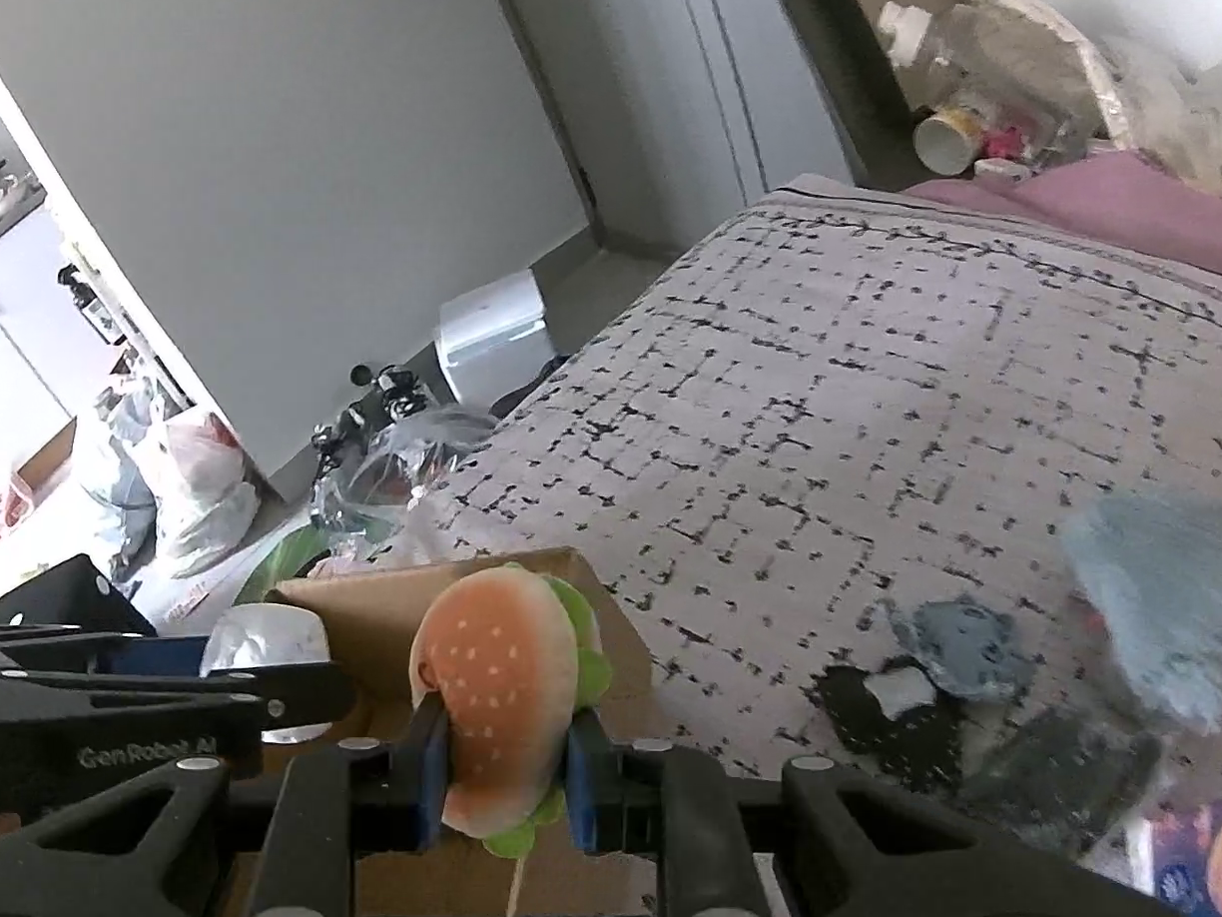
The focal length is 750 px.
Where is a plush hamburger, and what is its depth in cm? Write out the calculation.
Position in the image: (507, 642)
Edges: (447, 824), (545, 577)
Size in the image = √((545 − 447)² + (824 − 577)²) = 266 px
Actual size ≈ 4.8 cm
Depth = focal length × actual size ÷ size in the image = 750 × 4.8 ÷ 266 = 13.5 cm
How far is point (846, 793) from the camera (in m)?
0.079
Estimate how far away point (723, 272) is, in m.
0.509
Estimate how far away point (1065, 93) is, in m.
0.450
